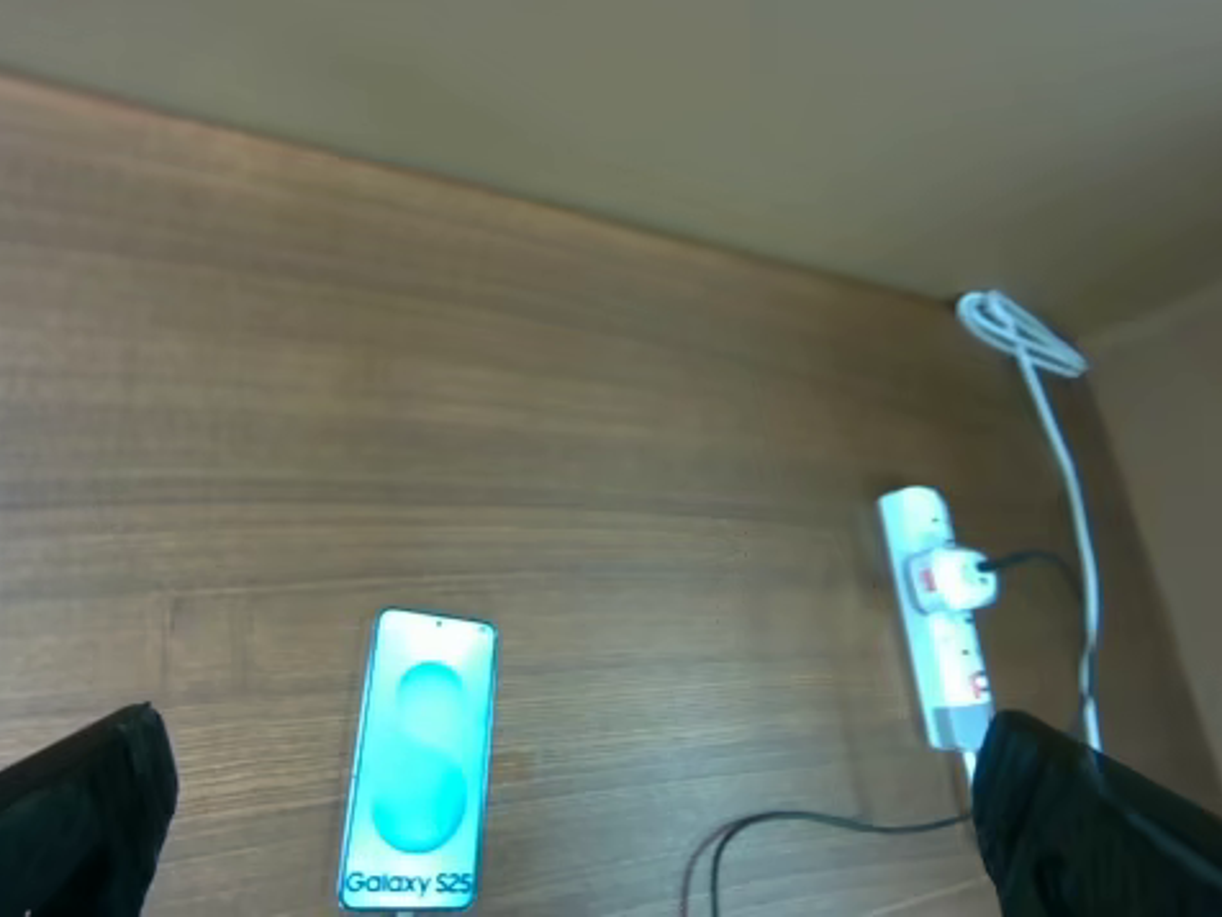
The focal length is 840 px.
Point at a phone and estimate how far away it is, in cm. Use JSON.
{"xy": [417, 800], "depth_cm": 42.0}
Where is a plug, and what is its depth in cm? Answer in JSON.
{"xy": [953, 586], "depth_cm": 61.8}
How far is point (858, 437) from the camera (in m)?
0.699
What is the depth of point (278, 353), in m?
0.467
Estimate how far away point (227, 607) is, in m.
0.411
